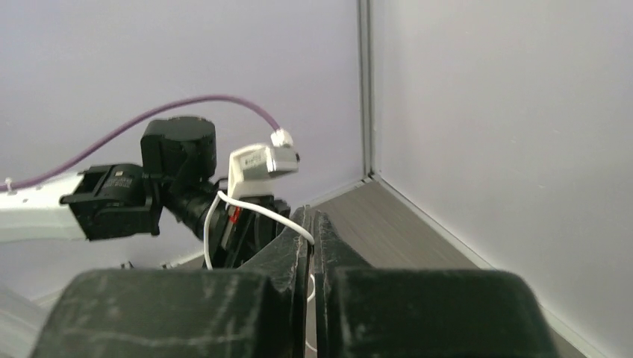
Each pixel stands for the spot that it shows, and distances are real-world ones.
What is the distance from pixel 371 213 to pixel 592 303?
1.551 feet

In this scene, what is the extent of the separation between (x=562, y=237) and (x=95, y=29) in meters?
0.887

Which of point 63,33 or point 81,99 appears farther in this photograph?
point 81,99

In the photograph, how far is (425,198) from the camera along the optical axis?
33.11 inches

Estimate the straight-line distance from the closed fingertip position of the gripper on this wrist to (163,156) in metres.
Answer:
0.233

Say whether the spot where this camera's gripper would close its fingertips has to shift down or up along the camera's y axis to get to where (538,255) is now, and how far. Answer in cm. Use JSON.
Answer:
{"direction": "down", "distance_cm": 12.3}

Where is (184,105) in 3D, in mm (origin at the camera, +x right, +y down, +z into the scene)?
(-285, -159, 686)

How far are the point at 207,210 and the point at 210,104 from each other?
1.508ft

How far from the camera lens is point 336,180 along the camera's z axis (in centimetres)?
101.7

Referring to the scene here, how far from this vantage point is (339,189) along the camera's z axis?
3.179 ft

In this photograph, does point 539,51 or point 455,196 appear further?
point 455,196

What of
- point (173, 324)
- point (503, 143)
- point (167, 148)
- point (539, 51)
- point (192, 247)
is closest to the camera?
point (173, 324)

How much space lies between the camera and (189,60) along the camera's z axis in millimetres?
661

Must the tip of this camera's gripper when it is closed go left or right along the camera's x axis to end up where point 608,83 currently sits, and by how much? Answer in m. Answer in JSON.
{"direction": "right", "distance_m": 0.377}

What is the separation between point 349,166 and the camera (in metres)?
1.016

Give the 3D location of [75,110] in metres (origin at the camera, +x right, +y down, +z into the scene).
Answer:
(-0.465, -0.133, 0.612)

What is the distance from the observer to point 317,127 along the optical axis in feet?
2.908

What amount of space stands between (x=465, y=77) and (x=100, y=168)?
0.601 metres

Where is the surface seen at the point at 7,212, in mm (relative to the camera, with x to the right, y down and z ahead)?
(-304, 31, 313)

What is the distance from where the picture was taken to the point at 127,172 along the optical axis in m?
0.353

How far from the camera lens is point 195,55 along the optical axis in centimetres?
66.0

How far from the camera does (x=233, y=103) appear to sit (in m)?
0.747

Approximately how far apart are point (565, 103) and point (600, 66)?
0.063m

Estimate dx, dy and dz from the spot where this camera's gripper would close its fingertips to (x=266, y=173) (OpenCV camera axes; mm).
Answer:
(-44, -23, 144)

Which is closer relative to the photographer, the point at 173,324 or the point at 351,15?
the point at 173,324

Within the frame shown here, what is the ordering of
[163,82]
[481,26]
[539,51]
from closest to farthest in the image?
[539,51] < [481,26] < [163,82]

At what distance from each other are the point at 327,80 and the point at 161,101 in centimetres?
39.6
